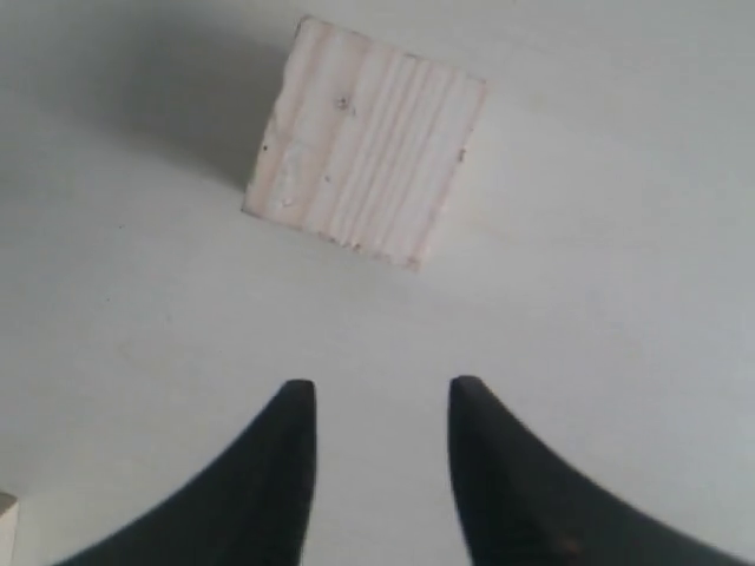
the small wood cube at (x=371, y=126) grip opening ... 4.6 cm.
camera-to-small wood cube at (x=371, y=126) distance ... 14.1 cm.
